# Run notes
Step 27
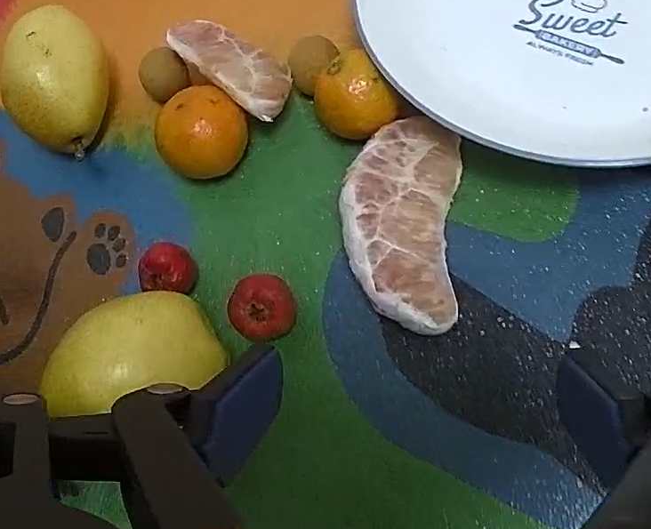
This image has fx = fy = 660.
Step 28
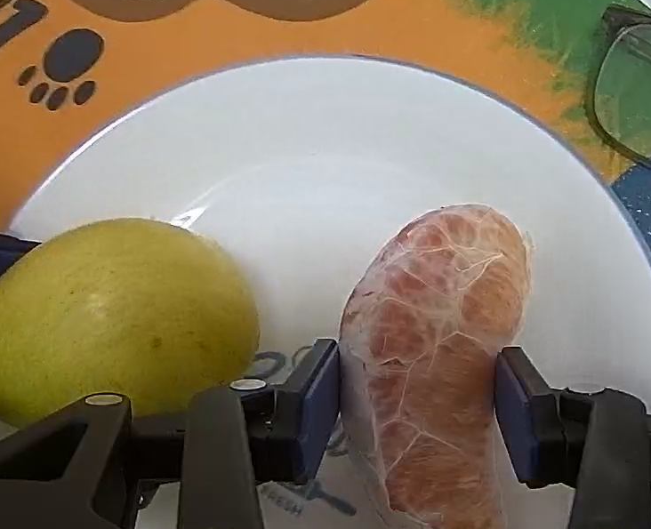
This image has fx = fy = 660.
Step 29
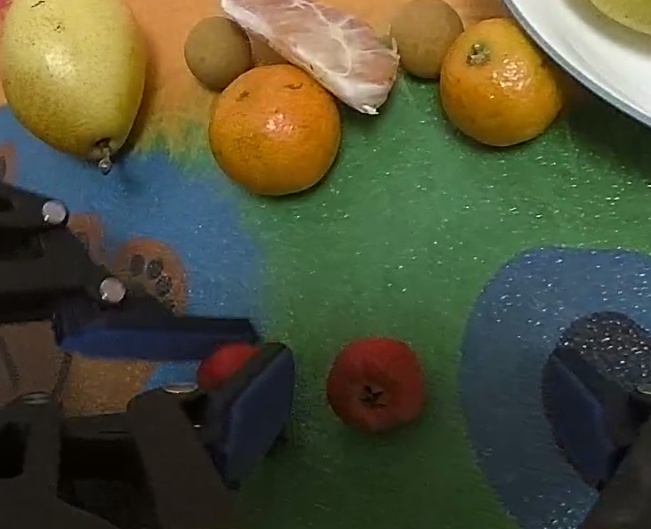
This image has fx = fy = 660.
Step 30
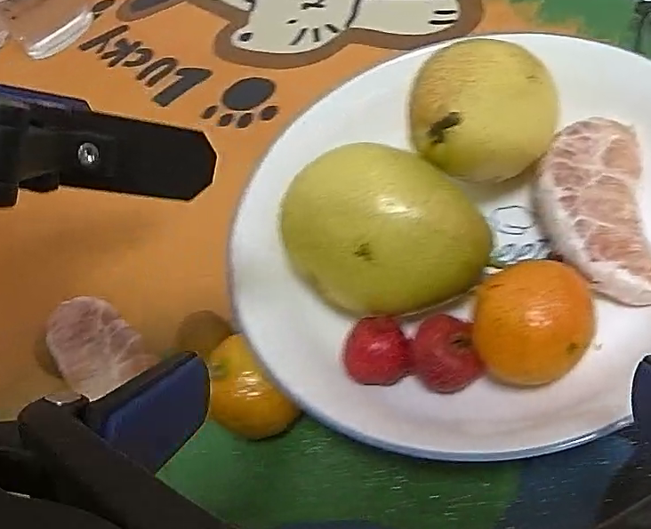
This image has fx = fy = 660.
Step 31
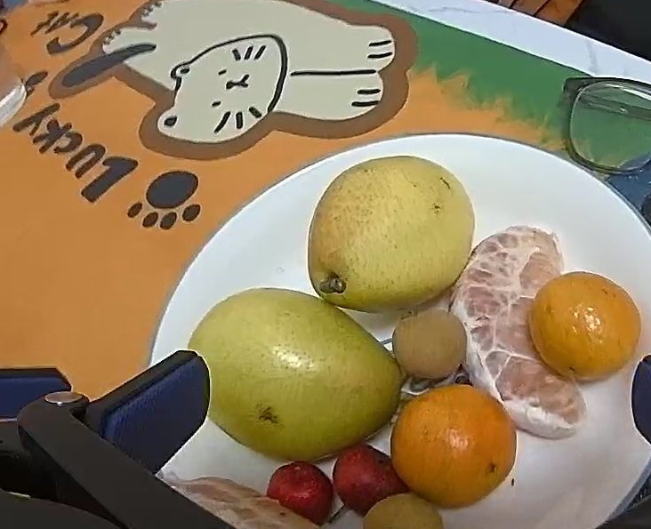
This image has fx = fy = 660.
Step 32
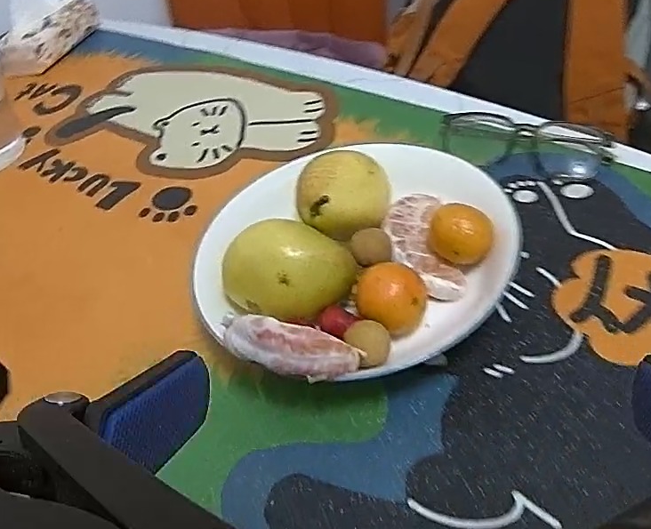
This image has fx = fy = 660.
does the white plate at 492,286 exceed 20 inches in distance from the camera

No.

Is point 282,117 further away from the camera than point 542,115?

No.

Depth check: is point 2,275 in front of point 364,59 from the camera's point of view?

Yes.

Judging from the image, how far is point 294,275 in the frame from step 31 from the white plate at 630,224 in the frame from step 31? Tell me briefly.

Around 5.8 inches.

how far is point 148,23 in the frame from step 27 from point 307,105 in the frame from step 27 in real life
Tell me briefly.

Roughly 5.0 inches.

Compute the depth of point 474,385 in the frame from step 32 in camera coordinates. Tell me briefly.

Estimated at 14.3 inches.

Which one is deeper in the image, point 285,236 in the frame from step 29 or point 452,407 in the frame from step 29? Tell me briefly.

I think point 285,236 in the frame from step 29.

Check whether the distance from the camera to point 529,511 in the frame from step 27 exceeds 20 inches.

No.

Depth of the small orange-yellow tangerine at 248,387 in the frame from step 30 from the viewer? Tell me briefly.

Estimated at 9.1 inches.

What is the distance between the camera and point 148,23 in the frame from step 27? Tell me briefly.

Estimated at 14.2 inches.

